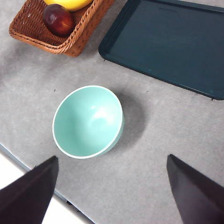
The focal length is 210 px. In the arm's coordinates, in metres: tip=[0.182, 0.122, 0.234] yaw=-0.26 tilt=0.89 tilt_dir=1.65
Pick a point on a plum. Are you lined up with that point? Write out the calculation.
Plum: at (58, 19)
Spot straight below the gripper: (167, 192)
Offset right in the image ~ -0.170 m
Offset up in the image ~ 0.323 m
Image right, in the arm's axes = (cos(yaw), sin(yaw)) = (cos(-0.26), sin(-0.26)) = (0.966, -0.257)
Image up, in the arm's axes = (-sin(yaw), cos(yaw)) = (0.257, 0.966)
Move = offset right * image right + offset up * image up = -0.170 * (0.966, -0.257) + 0.323 * (0.257, 0.966) = (-0.081, 0.356) m
New position = tip + move = (0.182, 0.122) + (-0.081, 0.356) = (0.101, 0.478) m
Length of the move = sqrt((-0.081)**2 + 0.356**2) = 0.365 m
Lined up (within 0.02 m)? 0.365 >= 0.02, so no
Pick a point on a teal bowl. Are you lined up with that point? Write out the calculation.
Teal bowl: at (88, 121)
Spot straight below the gripper: (167, 192)
Offset right in the image ~ -0.123 m
Offset up in the image ~ 0.120 m
Image right, in the arm's axes = (cos(yaw), sin(yaw)) = (cos(-0.26), sin(-0.26)) = (0.966, -0.257)
Image up, in the arm's axes = (-sin(yaw), cos(yaw)) = (0.257, 0.966)
Move = offset right * image right + offset up * image up = -0.123 * (0.966, -0.257) + 0.120 * (0.257, 0.966) = (-0.088, 0.148) m
New position = tip + move = (0.182, 0.122) + (-0.088, 0.148) = (0.094, 0.270) m
Length of the move = sqrt((-0.088)**2 + 0.148**2) = 0.172 m
Lined up (within 0.02 m)? 0.172 >= 0.02, so no
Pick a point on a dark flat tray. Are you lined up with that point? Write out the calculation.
Dark flat tray: at (183, 44)
Spot straight below the gripper: (167, 192)
Offset right in the image ~ 0.056 m
Offset up in the image ~ 0.242 m
Image right, in the arm's axes = (cos(yaw), sin(yaw)) = (cos(-0.26), sin(-0.26)) = (0.966, -0.257)
Image up, in the arm's axes = (-sin(yaw), cos(yaw)) = (0.257, 0.966)
Move = offset right * image right + offset up * image up = 0.056 * (0.966, -0.257) + 0.242 * (0.257, 0.966) = (0.116, 0.219) m
New position = tip + move = (0.182, 0.122) + (0.116, 0.219) = (0.298, 0.341) m
Length of the move = sqrt(0.116**2 + 0.219**2) = 0.248 m
Lined up (within 0.02 m)? 0.248 >= 0.02, so no
